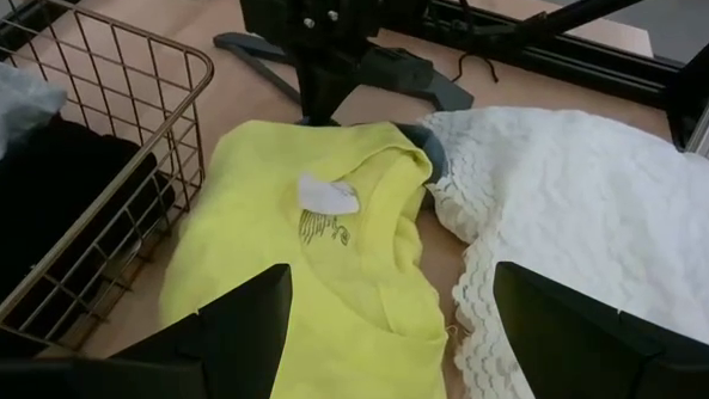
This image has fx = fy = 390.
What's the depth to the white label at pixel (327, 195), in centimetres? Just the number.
29.1

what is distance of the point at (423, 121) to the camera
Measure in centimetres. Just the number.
40.0

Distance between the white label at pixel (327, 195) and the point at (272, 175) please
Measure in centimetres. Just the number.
4.6

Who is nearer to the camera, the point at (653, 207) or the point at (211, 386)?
point at (211, 386)

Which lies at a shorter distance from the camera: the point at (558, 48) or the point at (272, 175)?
point at (272, 175)

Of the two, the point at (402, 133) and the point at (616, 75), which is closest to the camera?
point at (402, 133)

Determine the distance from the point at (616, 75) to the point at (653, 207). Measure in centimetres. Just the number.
29.3

